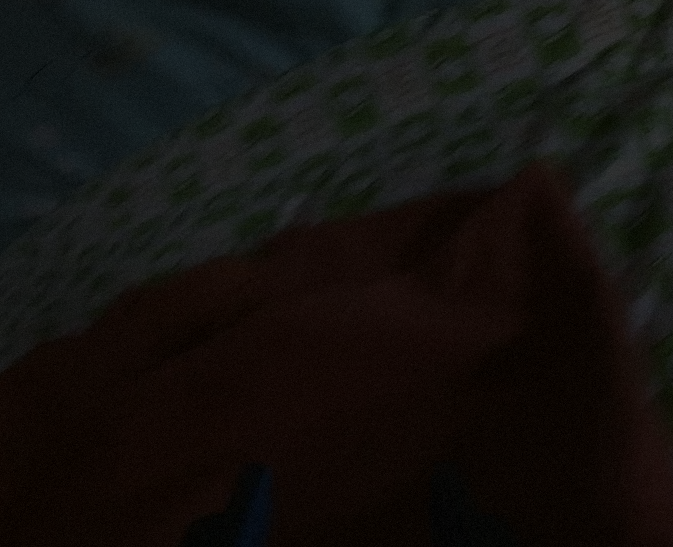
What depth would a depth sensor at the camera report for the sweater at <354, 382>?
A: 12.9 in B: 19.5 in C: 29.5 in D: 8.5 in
D

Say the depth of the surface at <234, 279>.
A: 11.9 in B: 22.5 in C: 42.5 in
A

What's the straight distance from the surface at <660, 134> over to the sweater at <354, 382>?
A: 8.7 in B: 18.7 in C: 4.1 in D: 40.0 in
A

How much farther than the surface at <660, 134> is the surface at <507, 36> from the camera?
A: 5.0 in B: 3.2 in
B

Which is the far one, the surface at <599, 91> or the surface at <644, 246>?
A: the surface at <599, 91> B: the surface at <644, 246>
A

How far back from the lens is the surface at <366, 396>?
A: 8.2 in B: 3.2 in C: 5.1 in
A

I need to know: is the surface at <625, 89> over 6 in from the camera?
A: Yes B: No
A

